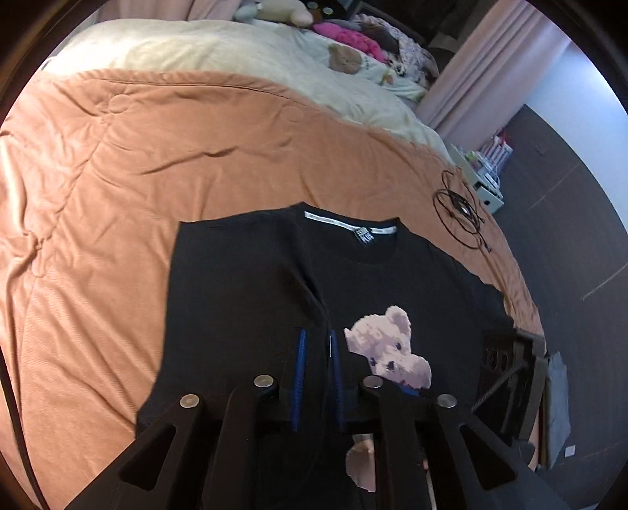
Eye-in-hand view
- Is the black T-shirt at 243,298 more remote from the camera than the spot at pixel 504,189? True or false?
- False.
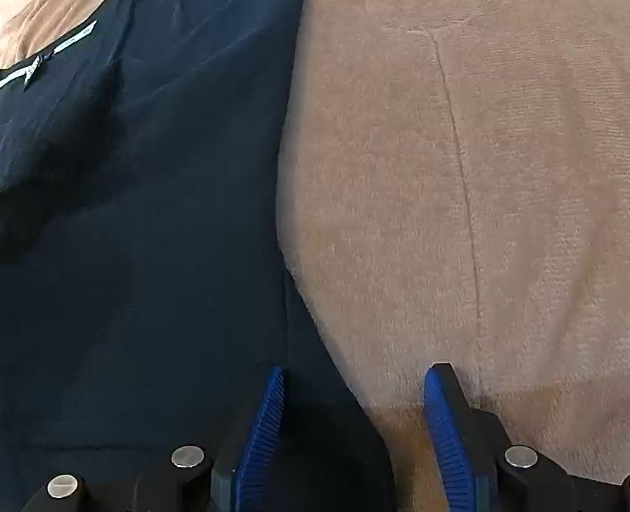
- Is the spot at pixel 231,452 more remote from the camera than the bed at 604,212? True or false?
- False.
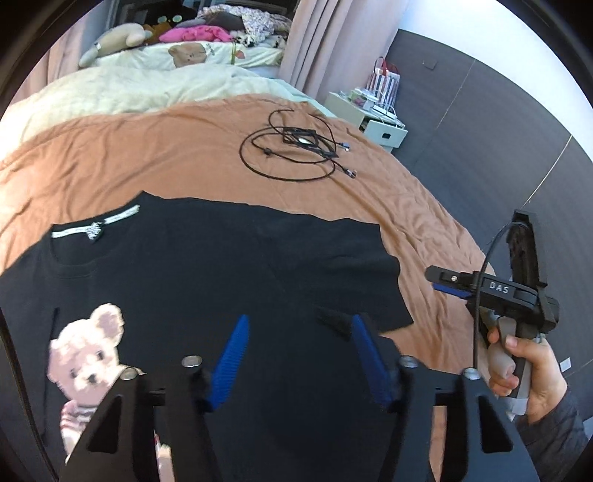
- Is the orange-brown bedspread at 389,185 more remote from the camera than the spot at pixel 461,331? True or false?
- True.
